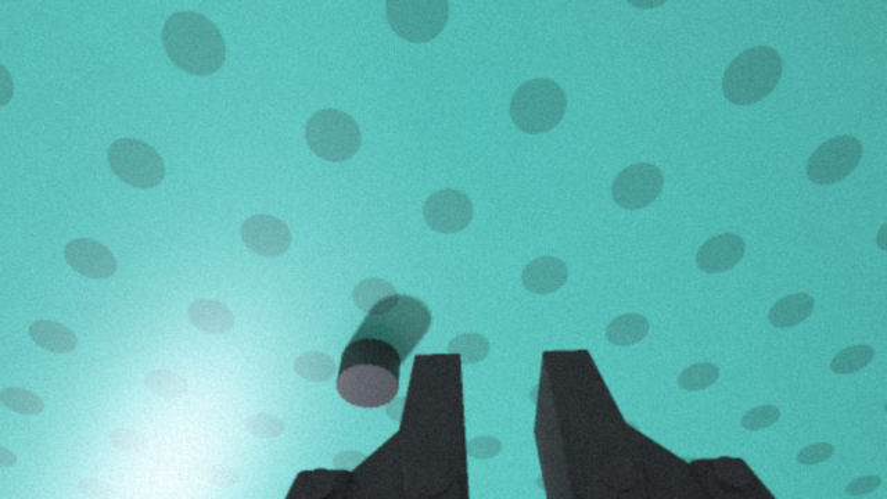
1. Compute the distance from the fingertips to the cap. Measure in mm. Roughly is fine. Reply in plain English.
The cap lies roughly 71 mm from the fingertips.
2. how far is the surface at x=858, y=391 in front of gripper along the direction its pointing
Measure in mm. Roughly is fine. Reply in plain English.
The fingertips would draw even with the surface at x=858, y=391 after a forward move of 59 mm.
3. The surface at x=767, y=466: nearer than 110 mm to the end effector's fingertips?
no
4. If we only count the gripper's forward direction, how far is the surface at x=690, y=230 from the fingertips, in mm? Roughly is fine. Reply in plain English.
In the gripper's forward direction, the gap from the tips to the surface at x=690, y=230 measures 60 mm.
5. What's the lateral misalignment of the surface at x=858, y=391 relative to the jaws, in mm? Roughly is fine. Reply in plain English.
In the left-right direction, the surface at x=858, y=391 is displaced from the claw by 140 mm right.
